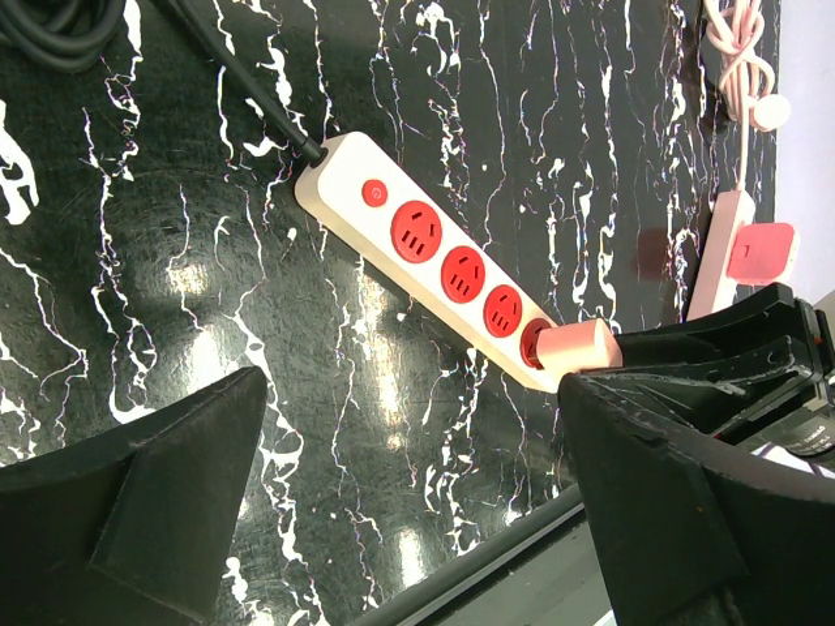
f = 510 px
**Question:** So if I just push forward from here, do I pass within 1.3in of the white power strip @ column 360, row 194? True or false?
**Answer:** False.

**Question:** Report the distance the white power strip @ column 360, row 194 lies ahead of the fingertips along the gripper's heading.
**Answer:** 148mm.

